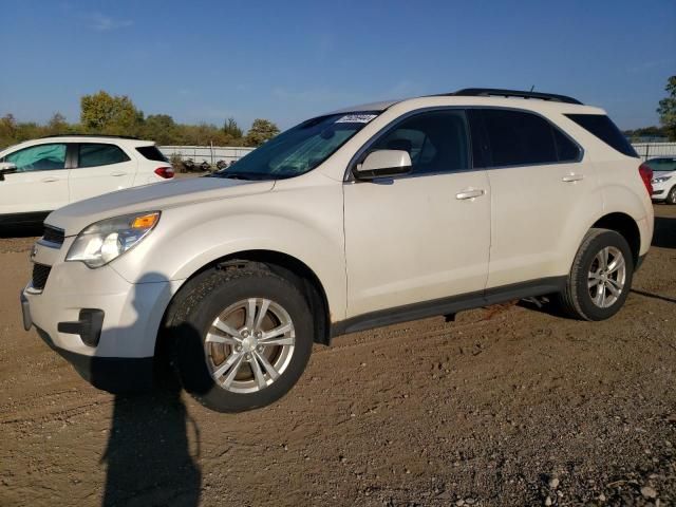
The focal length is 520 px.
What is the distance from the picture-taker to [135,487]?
2.41m

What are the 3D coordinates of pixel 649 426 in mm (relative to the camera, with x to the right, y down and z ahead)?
(1697, 942, 2863)

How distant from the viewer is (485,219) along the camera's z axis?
373cm

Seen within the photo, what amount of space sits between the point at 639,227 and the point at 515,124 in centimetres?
156

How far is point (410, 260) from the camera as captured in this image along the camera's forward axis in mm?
3465

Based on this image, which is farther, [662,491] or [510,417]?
[510,417]

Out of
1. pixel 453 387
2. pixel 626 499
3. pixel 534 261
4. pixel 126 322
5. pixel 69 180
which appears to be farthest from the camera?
pixel 69 180

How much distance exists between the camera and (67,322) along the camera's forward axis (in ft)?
9.24

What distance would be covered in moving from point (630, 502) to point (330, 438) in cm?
143

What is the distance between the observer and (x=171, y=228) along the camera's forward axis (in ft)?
9.29

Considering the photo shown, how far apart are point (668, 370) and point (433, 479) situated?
215 cm

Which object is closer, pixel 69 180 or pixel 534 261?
pixel 534 261

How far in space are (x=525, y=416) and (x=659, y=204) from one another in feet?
50.7

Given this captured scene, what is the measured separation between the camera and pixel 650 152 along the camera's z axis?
98.4ft

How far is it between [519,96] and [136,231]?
326 centimetres

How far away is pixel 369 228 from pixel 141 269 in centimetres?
137

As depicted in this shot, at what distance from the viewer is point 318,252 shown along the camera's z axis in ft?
10.4

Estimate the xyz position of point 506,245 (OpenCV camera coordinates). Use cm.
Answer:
(124, -6, 386)

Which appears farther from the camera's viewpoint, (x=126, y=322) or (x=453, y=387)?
(x=453, y=387)

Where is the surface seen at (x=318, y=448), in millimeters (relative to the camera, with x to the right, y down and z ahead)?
(-103, 1023, 2756)

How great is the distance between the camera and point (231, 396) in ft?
9.77

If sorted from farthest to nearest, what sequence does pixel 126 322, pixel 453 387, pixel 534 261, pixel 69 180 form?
pixel 69 180
pixel 534 261
pixel 453 387
pixel 126 322

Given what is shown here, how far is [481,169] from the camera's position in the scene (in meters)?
3.81
